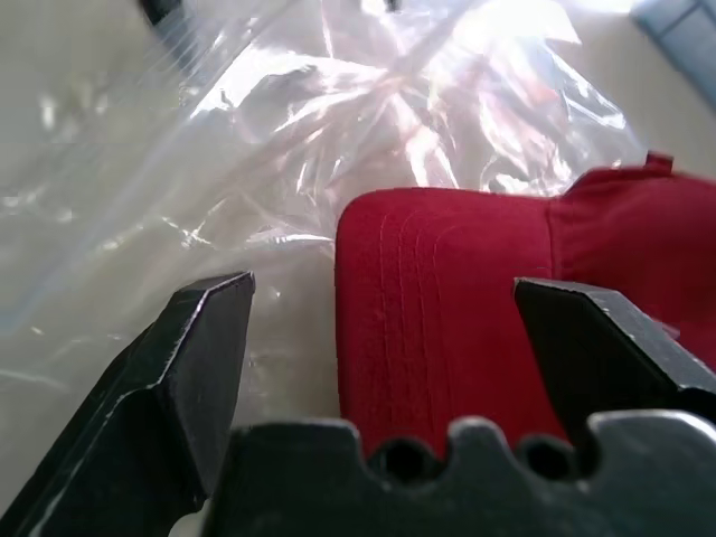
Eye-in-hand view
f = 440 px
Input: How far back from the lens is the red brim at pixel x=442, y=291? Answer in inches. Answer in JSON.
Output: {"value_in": 5.2}
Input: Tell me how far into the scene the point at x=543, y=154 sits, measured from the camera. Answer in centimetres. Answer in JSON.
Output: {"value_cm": 22.2}
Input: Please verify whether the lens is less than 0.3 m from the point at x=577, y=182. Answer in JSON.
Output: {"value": true}
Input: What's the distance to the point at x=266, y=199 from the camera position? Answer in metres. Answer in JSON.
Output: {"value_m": 0.146}
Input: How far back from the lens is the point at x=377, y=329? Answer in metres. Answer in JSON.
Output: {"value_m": 0.122}
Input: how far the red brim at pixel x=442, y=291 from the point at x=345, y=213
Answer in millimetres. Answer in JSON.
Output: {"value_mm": 42}
